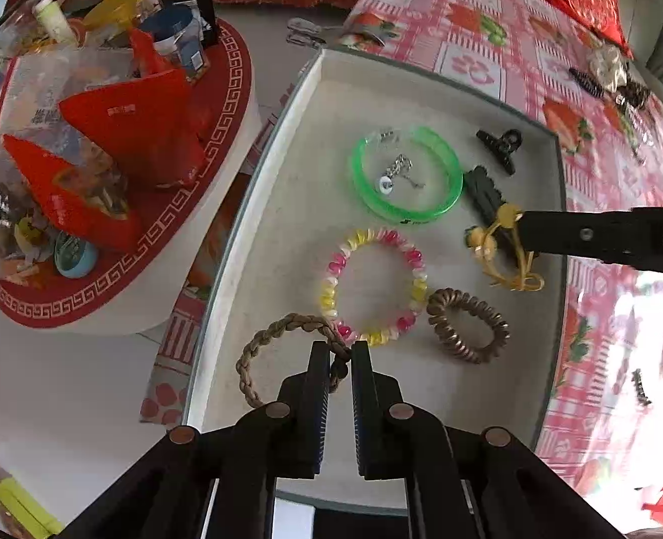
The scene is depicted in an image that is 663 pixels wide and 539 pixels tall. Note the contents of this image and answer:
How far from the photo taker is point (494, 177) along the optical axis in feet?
0.682

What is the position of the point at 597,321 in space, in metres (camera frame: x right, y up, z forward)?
(0.237, -0.047, 0.199)

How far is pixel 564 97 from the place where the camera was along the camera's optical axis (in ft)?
0.827

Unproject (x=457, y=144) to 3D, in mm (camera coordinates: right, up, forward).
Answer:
(97, 97, 211)

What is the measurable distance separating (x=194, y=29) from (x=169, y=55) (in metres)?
0.062

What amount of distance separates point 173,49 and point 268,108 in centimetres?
49.6

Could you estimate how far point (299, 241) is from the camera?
0.619ft

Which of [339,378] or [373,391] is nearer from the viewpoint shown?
[373,391]

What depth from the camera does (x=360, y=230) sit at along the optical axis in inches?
7.55

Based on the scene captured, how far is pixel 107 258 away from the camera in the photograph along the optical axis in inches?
14.74

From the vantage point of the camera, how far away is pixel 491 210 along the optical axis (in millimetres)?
198

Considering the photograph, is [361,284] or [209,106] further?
[209,106]

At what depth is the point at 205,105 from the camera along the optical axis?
0.427 m

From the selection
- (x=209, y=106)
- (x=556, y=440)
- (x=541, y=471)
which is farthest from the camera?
(x=209, y=106)

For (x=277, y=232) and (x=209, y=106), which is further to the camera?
(x=209, y=106)

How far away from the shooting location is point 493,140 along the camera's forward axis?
0.668ft

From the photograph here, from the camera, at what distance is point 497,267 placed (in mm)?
194

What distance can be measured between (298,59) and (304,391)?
42.28 inches

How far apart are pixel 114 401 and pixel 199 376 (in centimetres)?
81.6

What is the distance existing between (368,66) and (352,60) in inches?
0.53

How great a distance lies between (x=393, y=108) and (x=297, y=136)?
0.080 m

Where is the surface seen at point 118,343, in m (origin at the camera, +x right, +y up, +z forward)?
(-0.596, -0.204, 0.698)

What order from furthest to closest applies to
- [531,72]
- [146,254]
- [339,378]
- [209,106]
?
[209,106], [146,254], [531,72], [339,378]
